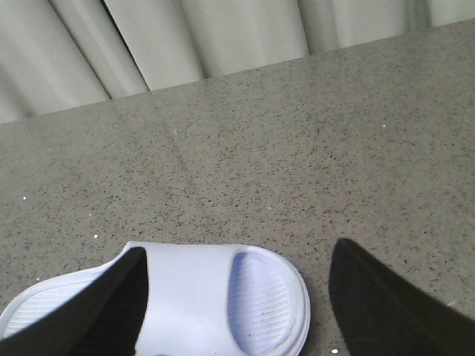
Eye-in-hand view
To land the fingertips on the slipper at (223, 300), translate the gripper 1.0 centimetres left, 8.7 centimetres down and 8.9 centimetres forward.
